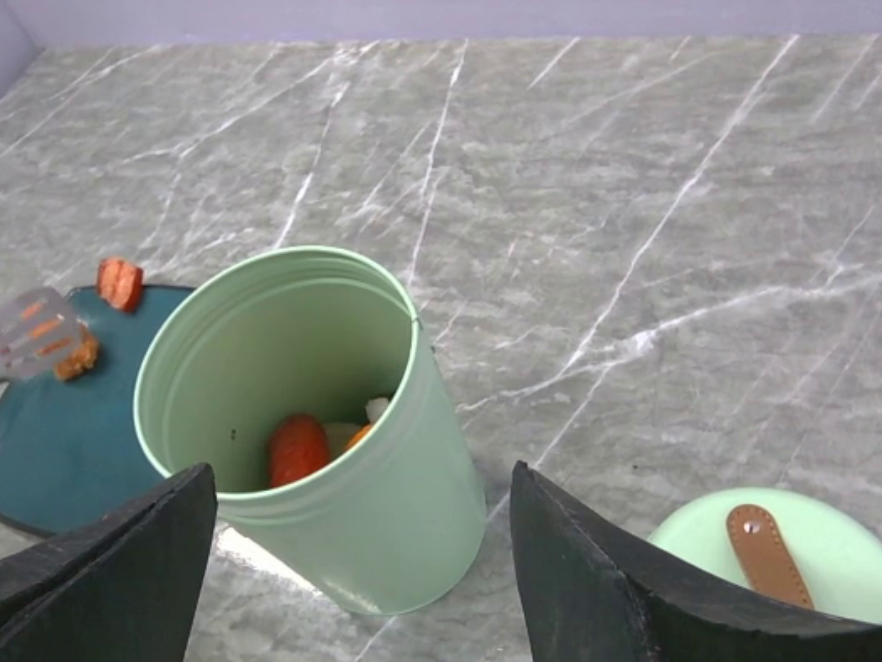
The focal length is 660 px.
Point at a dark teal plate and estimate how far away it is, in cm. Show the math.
Location: (57, 461)
Edges: (27, 531), (165, 286)
Size in pixels = √((165 − 27)² + (531 − 286)²) = 281 px
True size ≈ 18.8 cm
Distance = focal length × true size ÷ size in pixels = 660 × 18.8 ÷ 281 = 44.2 cm
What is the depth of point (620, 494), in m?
0.328
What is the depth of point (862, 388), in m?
0.321
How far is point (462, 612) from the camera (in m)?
0.321
